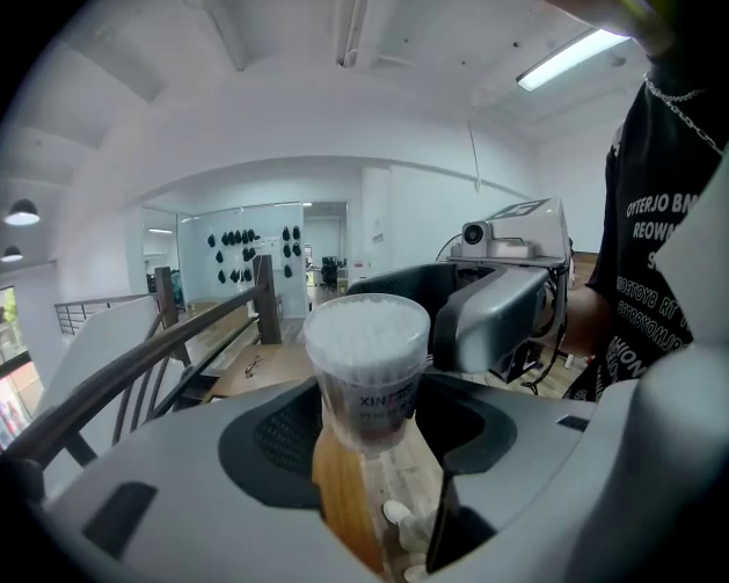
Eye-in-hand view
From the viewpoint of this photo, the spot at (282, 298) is 337.3 cm away.
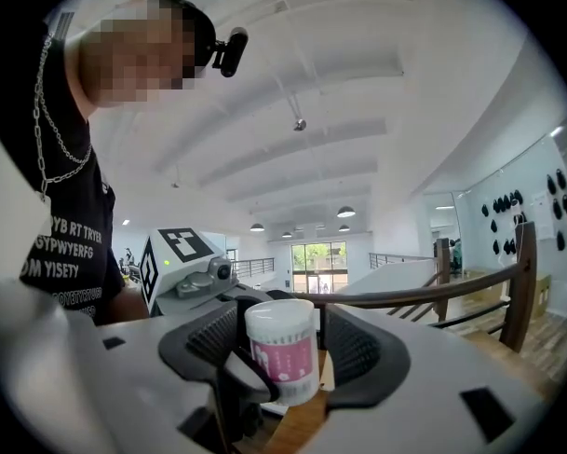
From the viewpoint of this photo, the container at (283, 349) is 9.1 cm away.
